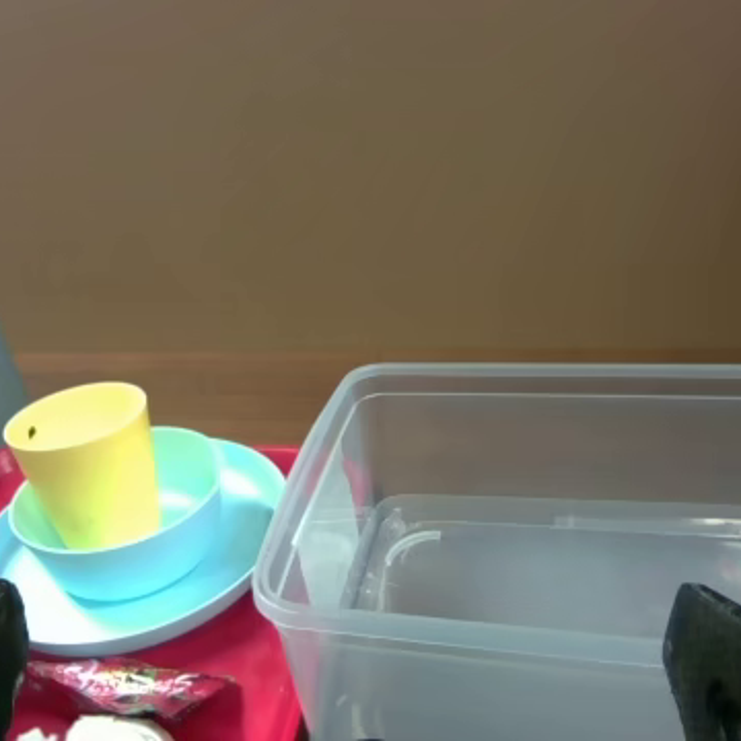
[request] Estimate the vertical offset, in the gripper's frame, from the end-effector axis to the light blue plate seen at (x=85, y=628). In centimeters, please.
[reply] Move 18.3 cm down.
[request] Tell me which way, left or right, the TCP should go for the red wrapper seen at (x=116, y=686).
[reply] It's left for the red wrapper seen at (x=116, y=686).
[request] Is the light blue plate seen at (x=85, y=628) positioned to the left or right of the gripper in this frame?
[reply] Left for the light blue plate seen at (x=85, y=628).
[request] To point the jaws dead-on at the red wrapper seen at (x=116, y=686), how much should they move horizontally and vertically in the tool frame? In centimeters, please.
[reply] Shift 10.1 cm to the left and 17.5 cm down.
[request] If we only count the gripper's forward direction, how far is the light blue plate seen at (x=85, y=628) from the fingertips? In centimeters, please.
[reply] 17.3 cm from the fingertips.
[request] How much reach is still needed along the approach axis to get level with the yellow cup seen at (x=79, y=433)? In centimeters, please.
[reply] 23.9 cm.
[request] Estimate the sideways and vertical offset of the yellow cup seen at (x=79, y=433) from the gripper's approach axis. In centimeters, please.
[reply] The alignment correction needed for the yellow cup seen at (x=79, y=433) in the gripper's own frame is 14.5 cm to the left and 11.0 cm down.
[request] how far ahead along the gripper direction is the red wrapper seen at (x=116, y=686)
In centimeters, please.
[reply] Around 13.3 cm to go.
